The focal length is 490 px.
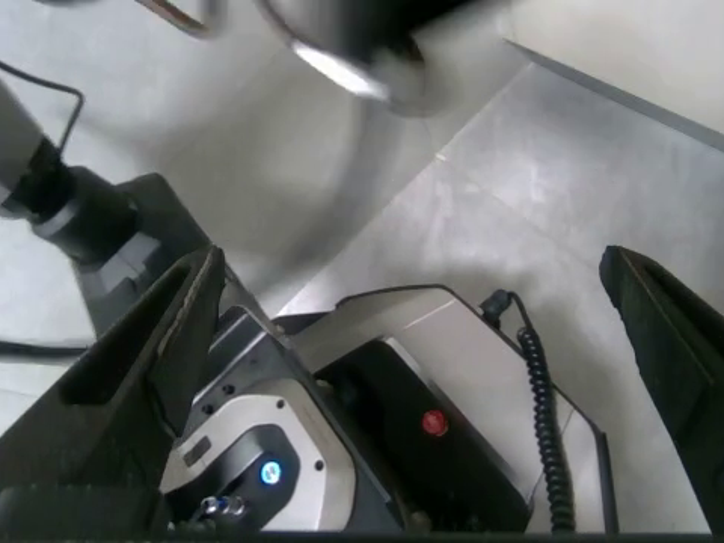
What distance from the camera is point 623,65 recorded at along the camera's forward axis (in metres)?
0.714

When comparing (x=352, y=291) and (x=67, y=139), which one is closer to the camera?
(x=67, y=139)

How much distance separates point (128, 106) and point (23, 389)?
47.2cm

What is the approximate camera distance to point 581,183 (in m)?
0.834

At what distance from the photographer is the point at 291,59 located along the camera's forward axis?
0.709 meters

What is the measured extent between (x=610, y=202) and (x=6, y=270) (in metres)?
0.887

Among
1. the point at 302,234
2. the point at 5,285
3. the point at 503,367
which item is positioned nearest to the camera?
the point at 503,367

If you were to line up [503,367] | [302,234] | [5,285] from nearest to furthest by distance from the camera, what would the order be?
[503,367] → [5,285] → [302,234]

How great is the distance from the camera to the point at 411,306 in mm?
601

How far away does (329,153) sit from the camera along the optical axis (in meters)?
0.850

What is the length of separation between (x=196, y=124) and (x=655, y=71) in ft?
2.120

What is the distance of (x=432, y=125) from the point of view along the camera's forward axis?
0.938 m

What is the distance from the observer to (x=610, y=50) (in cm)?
71.5

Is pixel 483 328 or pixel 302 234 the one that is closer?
pixel 483 328

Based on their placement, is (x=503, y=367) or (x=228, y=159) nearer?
(x=503, y=367)

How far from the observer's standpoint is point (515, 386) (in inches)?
19.88

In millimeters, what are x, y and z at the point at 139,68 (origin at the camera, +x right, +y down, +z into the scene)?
(-272, -249, 614)

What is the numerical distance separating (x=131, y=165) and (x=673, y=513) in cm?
83.2

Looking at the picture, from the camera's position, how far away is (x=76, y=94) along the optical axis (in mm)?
593

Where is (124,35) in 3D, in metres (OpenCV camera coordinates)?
(-0.276, -0.275, 0.582)

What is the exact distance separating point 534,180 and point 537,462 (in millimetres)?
557

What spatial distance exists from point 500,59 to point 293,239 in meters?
0.517

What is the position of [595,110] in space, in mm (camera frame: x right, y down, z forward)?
(423, -291, 875)
